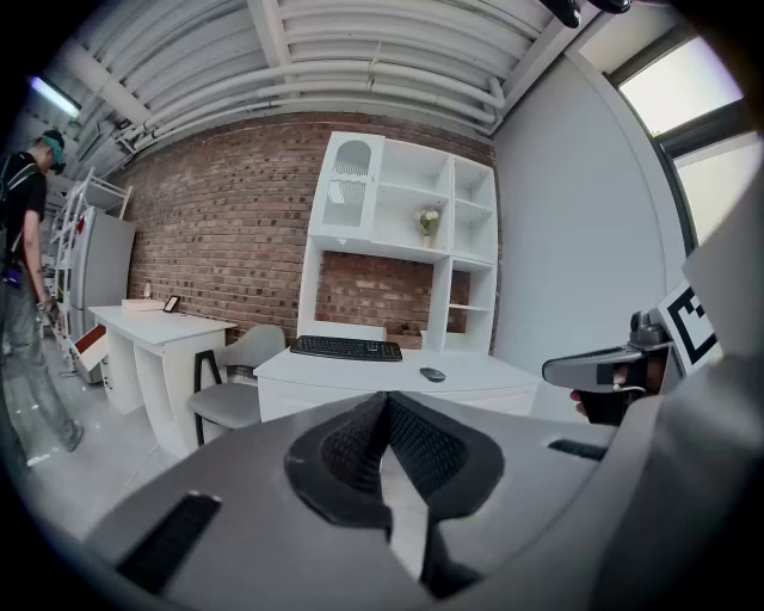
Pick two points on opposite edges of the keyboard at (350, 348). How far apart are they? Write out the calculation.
Physical size: about 43.3 cm
Edges: (294, 344), (400, 353)
Size in pixels = sqrt((400 - 294)^2 + (353 - 344)^2) = 106 px
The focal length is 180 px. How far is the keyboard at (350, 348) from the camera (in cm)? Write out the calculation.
Distance from the camera = focal length * physical size / size in pixels = 180 * 43.3 / 106 = 73.5 cm
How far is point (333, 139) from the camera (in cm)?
76.7
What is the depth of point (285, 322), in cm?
107.2
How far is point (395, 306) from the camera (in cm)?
115.2
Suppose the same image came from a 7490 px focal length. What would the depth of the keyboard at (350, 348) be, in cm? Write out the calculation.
Distance from the camera = focal length * physical size / size in pixels = 7490 * 43.3 / 106 = 3059.6 cm
